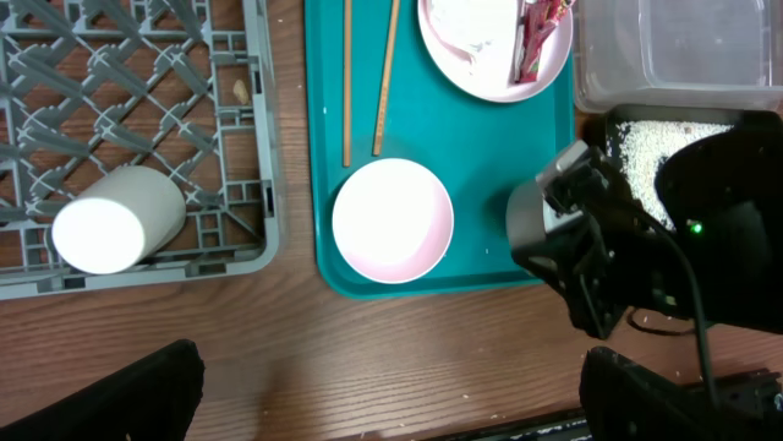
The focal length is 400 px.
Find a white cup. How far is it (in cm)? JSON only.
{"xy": [124, 218], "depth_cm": 27.2}
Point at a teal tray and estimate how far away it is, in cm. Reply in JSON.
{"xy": [485, 142], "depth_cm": 45.2}
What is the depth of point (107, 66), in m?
0.329
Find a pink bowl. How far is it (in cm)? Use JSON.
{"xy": [393, 216], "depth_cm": 41.2}
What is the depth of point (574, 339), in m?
0.489
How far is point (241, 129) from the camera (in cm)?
38.4
